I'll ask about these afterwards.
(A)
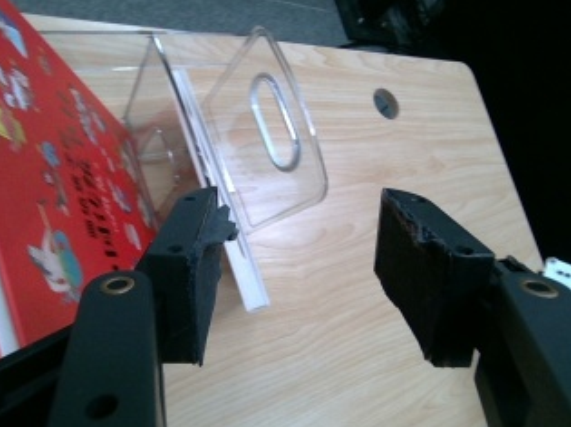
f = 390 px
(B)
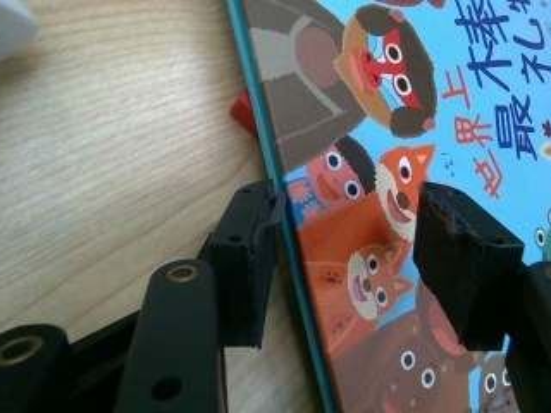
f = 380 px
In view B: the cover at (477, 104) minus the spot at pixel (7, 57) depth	4.5 cm.
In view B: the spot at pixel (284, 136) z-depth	9.5 cm.
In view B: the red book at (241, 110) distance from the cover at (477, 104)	9.5 cm.
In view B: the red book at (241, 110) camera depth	11.1 cm.
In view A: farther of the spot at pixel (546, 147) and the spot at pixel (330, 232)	The spot at pixel (546, 147).
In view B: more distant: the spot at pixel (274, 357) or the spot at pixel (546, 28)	The spot at pixel (546, 28).
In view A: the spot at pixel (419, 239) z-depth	8.7 cm.
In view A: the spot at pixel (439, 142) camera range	61.8 cm.
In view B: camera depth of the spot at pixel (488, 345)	7.4 cm.
